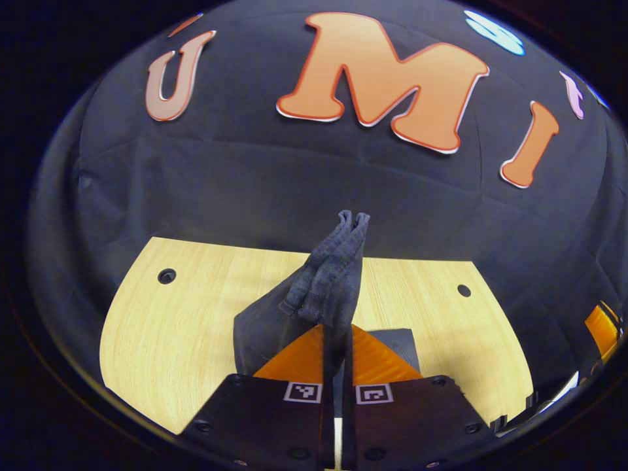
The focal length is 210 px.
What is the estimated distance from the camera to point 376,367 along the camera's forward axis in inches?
3.31

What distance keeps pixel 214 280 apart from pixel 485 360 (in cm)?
80.9

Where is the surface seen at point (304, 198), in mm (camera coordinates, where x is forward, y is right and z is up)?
(505, -24, 103)

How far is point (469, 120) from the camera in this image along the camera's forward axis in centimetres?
28.9

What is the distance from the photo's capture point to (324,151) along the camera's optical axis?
0.410 m

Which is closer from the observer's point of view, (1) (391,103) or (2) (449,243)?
(1) (391,103)

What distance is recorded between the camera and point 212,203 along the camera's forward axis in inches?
20.38

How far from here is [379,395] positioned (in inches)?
2.28

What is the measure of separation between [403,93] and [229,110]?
34.6 cm

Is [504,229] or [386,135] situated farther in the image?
[504,229]

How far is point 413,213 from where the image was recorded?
517mm

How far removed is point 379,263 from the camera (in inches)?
25.74

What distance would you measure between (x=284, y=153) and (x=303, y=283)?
35.8cm

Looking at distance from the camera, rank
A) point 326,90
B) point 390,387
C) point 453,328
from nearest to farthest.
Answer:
point 390,387 < point 326,90 < point 453,328

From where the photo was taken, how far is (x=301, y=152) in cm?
41.5

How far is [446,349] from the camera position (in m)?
0.387

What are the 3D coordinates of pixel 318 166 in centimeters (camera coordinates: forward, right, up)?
(43.8, 0.8, 17.2)

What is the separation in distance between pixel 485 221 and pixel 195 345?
0.889 metres

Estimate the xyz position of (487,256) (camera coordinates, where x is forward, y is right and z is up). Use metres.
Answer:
(0.642, 0.706, -0.097)

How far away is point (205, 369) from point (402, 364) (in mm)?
427

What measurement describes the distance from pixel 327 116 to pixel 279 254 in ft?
1.503

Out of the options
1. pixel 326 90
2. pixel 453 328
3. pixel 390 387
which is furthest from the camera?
pixel 453 328
